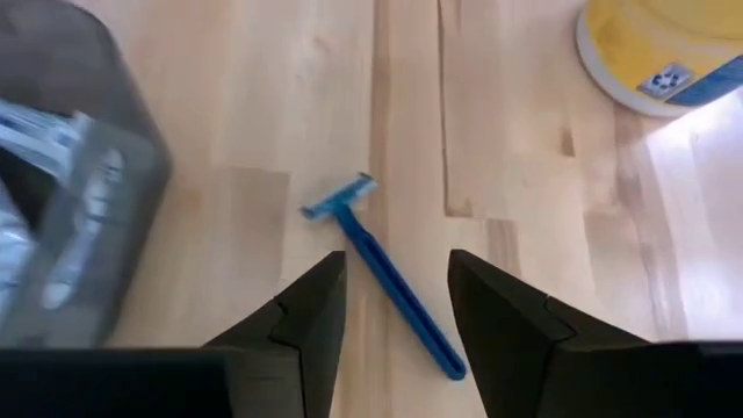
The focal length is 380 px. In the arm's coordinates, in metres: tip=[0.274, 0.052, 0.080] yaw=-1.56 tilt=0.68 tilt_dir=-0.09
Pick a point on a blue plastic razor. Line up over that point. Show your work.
Blue plastic razor: pixel (389, 279)
Going straight down, the gripper lands at: (376, 301)
Error right in the image: about 0.006 m
Error up in the image: about 0.010 m
Image right, in the arm's axes = (cos(yaw), sin(yaw)) = (cos(-1.56), sin(-1.56)) = (0.011, -1.000)
Image up, in the arm's axes = (-sin(yaw), cos(yaw)) = (1.000, 0.011)
Move = error right * image right + error up * image up = 0.006 * (0.011, -1.000) + 0.010 * (1.000, 0.011) = (0.010, -0.006) m
Goal = tip + move = (0.274, 0.052) + (0.010, -0.006) = (0.284, 0.046) m
Distance to move = sqrt(0.010^2 + (-0.006)^2) = 0.012 m
Lined up already (within 0.02 m)? 0.012 < 0.02, so yes
